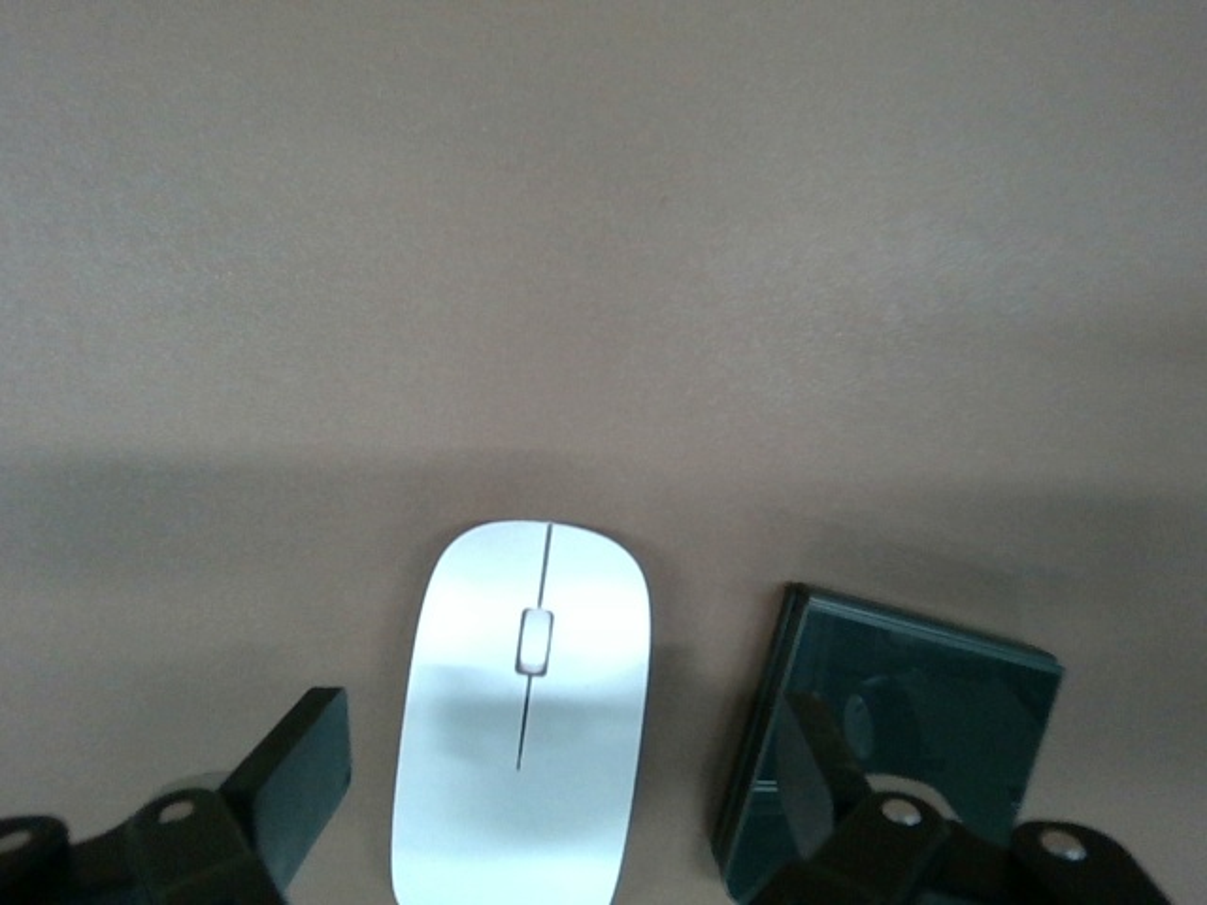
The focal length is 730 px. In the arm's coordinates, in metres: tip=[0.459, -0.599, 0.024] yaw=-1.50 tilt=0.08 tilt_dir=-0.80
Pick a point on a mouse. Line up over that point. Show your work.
Mouse: pixel (530, 660)
Going straight down, the gripper lands at: (563, 726)
Error right in the image ~ -0.008 m
Error up in the image ~ 0.016 m
Image right, in the arm's axes = (cos(yaw), sin(yaw)) = (cos(-1.50), sin(-1.50)) = (0.071, -0.997)
Image up, in the arm's axes = (-sin(yaw), cos(yaw)) = (0.997, 0.071)
Move = error right * image right + error up * image up = -0.008 * (0.071, -0.997) + 0.016 * (0.997, 0.071) = (0.015, 0.009) m
Goal = tip + move = (0.459, -0.599) + (0.015, 0.009) = (0.474, -0.590) m
Distance to move = sqrt(0.015**2 + 0.009**2) = 0.017 m
Lined up before moving (within 0.02 m)? 0.017 < 0.02, so yes
